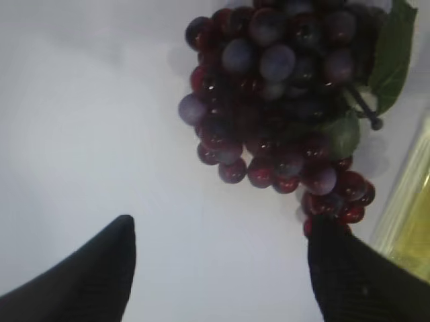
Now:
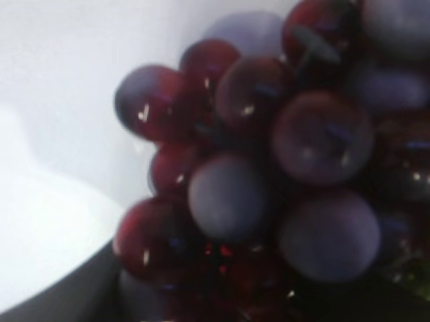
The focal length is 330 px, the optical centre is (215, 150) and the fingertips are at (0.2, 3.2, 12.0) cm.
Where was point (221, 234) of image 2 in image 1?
[234, 68]
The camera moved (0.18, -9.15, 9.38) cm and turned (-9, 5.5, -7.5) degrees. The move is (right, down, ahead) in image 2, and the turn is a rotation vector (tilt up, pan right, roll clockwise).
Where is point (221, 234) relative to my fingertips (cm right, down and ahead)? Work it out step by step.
Same point in image 1: (234, 68)
Lens distortion: small
With the camera's turn undone = (234, 68) rotated by (9, -5.5, 7.5) degrees = (217, 12)
Parallax in y = 12 − 234 = -222 px
Pixels from centre = 12 − 150 = -138 px
Depth = (focal length × move down − pixels from centre × move ahead) / parallax = (330 × (-9.15) − (-138) × 9.38) / (-222) = (-3019.5 − (-1294.44)) / (-222) = -1725.06 / (-222) = 7.8 cm
Right of the camera = (x − centre x) × depth / focal length = (221 − 215) × 7.8 / 330 = 0.1 cm
Down from the camera = (y − centre y) × depth / focal length = (234 − 150) × 7.8 / 330 = 2.0 cm
From the fingertips = (right, down, depth) − fingertips = (0.1, 2.0, 7.8) − (0.2, 3.2, 12.0) = (-0.1, -1.2, -4.2) cm
Would the fingertips close on that exact spot? no
